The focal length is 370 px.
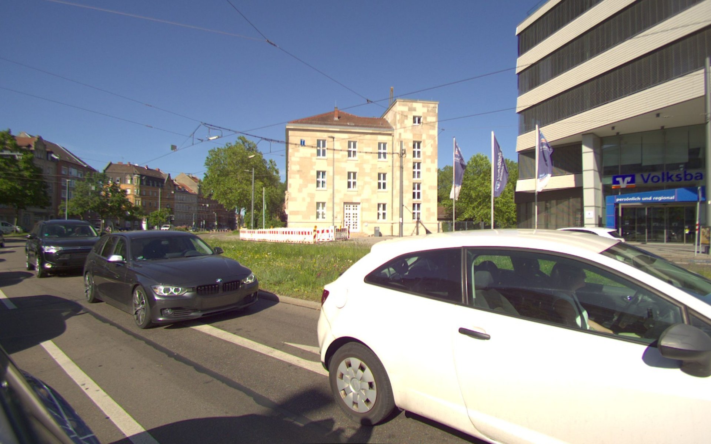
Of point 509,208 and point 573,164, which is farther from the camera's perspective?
point 509,208

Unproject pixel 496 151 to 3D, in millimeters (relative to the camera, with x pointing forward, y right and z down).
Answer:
(23046, 9113, -4170)

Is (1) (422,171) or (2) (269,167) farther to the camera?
(2) (269,167)

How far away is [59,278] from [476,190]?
62.5 metres

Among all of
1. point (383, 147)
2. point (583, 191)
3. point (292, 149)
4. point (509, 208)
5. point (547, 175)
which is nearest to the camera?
point (547, 175)

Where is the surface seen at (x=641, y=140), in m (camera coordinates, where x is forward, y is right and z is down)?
(27.94, 22.07, -5.94)

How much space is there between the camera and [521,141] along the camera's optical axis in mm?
34490

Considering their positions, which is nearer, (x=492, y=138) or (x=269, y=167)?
(x=492, y=138)

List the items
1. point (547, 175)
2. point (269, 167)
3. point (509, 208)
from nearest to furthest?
point (547, 175) → point (509, 208) → point (269, 167)

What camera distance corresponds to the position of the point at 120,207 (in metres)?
74.4

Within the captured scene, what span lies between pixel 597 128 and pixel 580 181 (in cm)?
503

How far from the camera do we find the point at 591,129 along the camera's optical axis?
2730 cm

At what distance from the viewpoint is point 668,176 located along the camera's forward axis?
26.5 metres

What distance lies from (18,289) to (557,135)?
33.9m

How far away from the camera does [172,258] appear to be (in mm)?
6064

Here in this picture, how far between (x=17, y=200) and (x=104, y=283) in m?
59.2

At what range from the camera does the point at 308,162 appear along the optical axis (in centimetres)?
4195

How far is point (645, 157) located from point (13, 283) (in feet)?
120

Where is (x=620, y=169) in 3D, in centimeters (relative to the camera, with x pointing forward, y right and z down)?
(2851, 2084, -385)

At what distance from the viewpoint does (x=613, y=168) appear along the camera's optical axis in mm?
28940

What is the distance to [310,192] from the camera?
41919mm

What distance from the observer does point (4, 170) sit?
1734 inches

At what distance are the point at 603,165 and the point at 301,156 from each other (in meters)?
28.7
